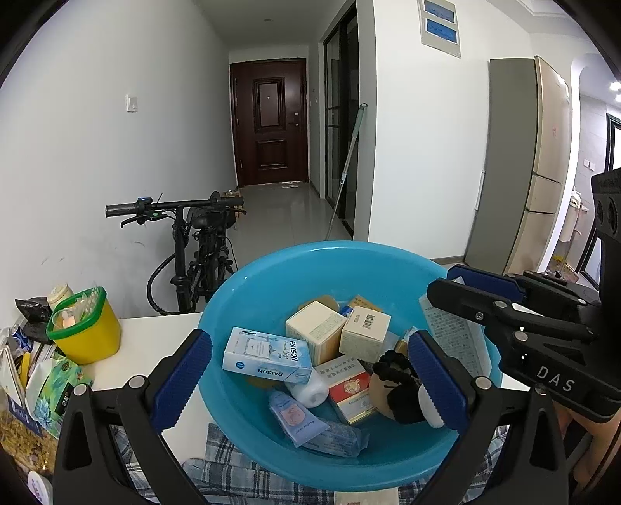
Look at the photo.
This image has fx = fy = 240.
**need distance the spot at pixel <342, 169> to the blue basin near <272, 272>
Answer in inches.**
94.9

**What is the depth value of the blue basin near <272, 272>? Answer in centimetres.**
34.1

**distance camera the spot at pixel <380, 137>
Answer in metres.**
1.212

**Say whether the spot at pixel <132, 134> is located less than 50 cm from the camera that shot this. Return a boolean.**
False

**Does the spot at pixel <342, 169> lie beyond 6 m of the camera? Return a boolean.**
False

